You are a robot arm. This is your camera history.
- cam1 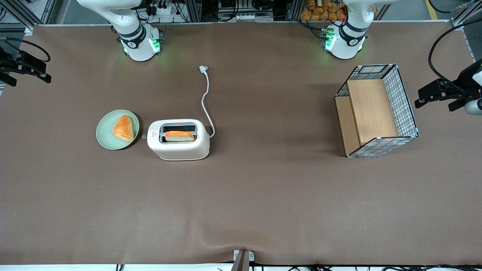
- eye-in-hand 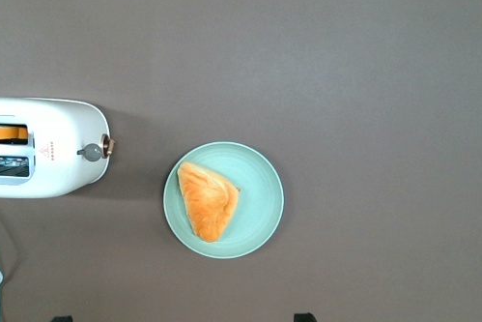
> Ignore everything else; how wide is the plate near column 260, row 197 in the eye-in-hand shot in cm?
20.1 centimetres
